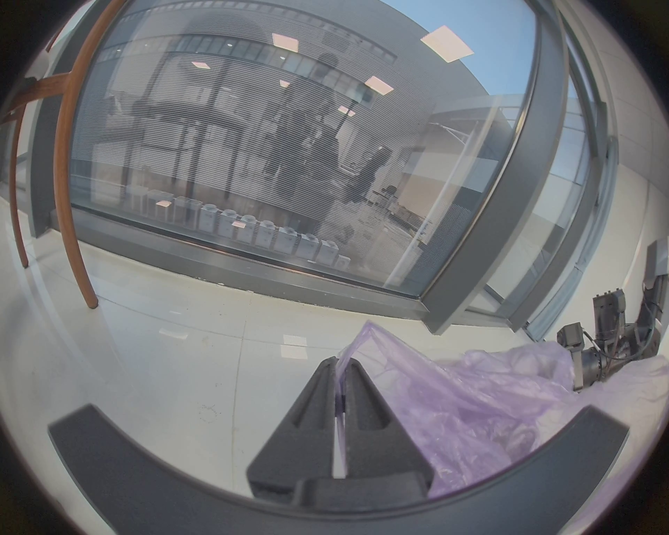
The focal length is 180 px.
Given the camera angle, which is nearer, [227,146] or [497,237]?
[227,146]

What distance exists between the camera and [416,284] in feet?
2.194

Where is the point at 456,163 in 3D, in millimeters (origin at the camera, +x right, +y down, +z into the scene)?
(397, -335, 460)

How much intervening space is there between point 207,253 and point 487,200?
88.9cm

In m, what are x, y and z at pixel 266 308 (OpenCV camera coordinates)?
(-0.160, 0.099, 0.410)

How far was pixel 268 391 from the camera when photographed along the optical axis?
0.842 ft

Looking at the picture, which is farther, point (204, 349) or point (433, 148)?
point (433, 148)

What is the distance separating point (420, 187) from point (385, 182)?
0.121 m

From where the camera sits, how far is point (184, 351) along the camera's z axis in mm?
236

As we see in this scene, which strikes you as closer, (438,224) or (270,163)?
(270,163)

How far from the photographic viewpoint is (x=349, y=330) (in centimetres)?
47.0

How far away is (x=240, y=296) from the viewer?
1.321 feet

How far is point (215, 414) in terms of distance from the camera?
0.186 m

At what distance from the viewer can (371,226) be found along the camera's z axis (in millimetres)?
513

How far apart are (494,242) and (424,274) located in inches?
10.81

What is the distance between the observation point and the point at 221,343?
0.286 metres

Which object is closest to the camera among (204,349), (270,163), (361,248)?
(204,349)

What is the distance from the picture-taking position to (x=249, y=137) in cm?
32.9

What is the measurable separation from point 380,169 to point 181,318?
576mm

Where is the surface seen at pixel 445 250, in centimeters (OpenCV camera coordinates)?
(42.1, -6.3, 60.9)

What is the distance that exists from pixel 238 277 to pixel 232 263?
0.042 meters

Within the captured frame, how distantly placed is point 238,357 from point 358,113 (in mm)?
588

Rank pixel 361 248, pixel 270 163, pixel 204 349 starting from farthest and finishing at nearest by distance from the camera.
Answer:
pixel 361 248 → pixel 270 163 → pixel 204 349
